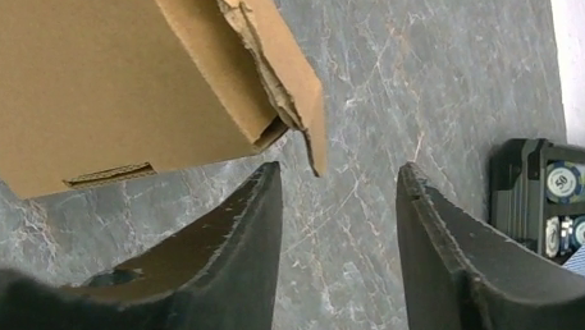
Need to know the nearer one: the spot at pixel (462,85) or the spot at pixel (460,284).
Answer:
The spot at pixel (460,284).
Quick sanity check: the spot at pixel (478,146) more than 83 centimeters out from the camera? (yes/no)
Answer:
No.
Tell me how far into the scene the spot at pixel (515,64) sits, measured from the camera.
Answer:
54.6 centimeters.
How far is the spot at pixel (295,204) from me, looking through this camera?
Answer:
35.5 centimeters.
Camera-to-spot at pixel (339,47) range?
Answer:
37.6 centimeters.
